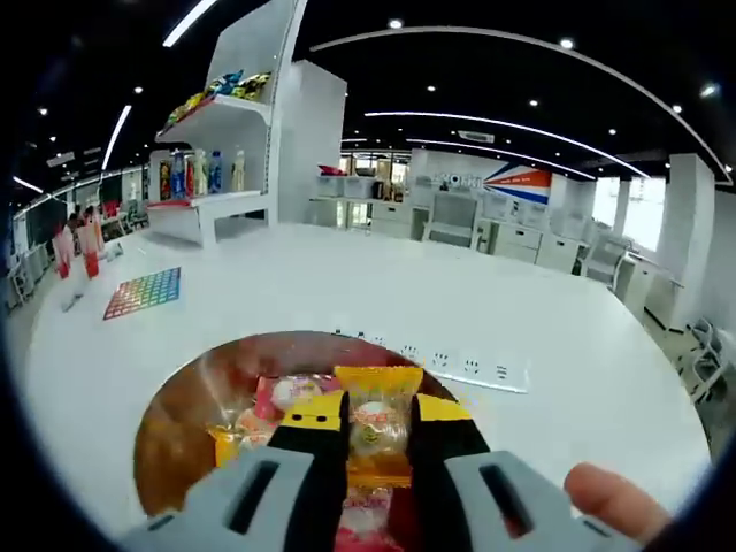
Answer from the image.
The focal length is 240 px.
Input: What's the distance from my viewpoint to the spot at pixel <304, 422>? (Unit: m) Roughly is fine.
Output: The camera is 0.08 m from the spot at pixel <304, 422>.
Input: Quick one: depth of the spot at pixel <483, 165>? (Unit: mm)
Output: Roughly 5612 mm from the viewpoint.
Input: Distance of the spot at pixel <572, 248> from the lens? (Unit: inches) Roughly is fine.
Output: 64 in from the camera.
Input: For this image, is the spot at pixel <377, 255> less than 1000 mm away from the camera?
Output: yes
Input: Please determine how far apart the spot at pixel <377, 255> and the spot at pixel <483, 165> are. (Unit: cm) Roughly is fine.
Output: 643 cm
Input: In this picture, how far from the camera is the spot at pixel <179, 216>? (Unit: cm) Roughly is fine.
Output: It's roughly 67 cm from the lens.
